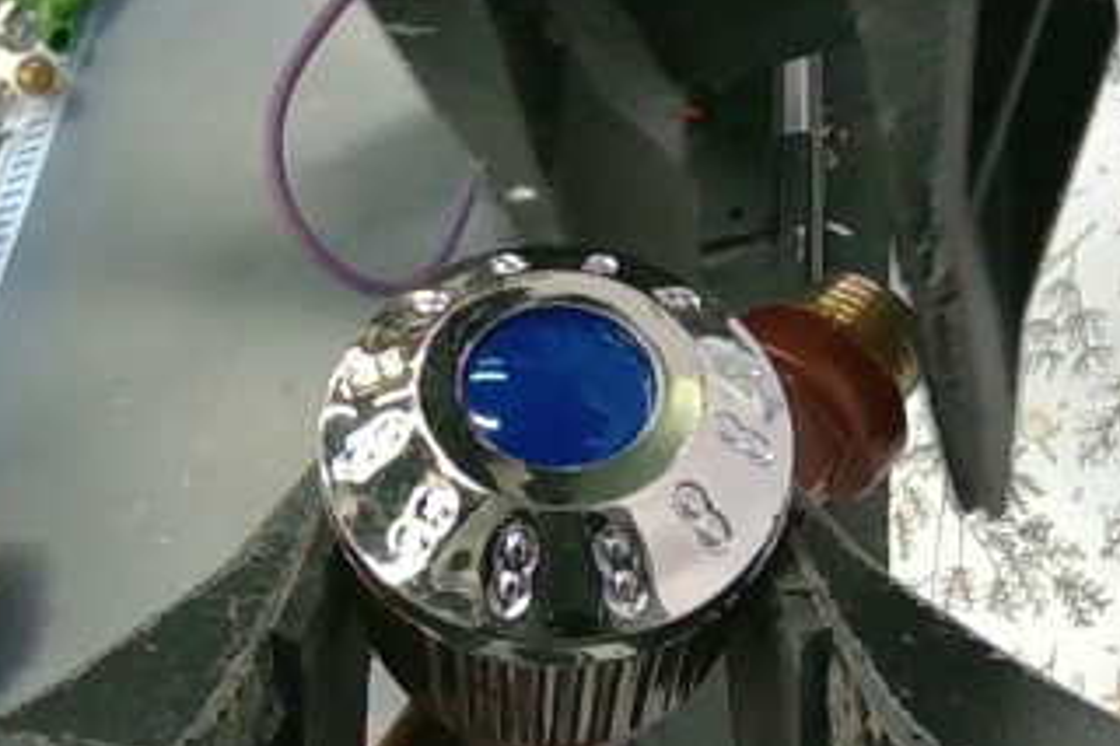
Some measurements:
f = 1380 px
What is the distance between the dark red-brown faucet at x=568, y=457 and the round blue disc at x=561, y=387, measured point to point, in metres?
The distance is about 0.007m.
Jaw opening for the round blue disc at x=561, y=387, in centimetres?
1.7cm wide.
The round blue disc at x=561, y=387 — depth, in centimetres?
About 11.8cm from the camera.
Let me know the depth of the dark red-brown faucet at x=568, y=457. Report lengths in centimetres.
Approximately 11.4cm.
